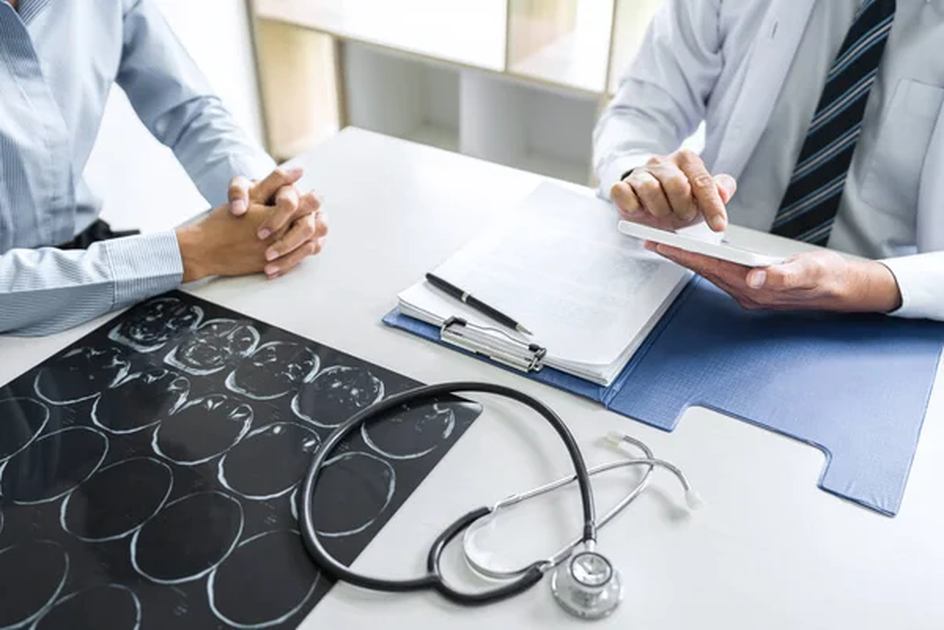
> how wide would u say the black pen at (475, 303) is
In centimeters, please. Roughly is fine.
Roughly 1 cm.
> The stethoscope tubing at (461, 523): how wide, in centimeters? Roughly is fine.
Roughly 23 cm.
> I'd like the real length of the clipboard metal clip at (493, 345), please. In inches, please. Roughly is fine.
Roughly 4 in.
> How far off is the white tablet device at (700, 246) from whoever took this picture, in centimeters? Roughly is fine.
Roughly 112 cm.
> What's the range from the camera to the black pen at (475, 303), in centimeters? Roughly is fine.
Roughly 119 cm.
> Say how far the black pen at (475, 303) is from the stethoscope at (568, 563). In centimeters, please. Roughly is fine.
Roughly 33 cm.
